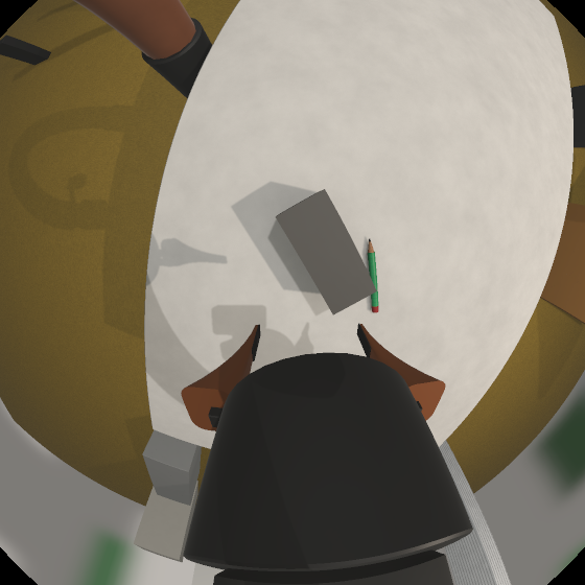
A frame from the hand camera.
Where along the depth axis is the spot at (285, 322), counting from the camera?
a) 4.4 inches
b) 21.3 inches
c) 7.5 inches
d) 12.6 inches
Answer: d
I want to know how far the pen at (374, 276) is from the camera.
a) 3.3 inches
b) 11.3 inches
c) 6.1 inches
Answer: b
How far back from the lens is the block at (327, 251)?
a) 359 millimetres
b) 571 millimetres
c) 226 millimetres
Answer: c
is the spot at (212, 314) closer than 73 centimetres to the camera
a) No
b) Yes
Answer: b
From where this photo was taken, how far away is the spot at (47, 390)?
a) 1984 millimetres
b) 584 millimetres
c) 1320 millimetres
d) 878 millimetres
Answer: c
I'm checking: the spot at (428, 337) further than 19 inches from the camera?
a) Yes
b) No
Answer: b
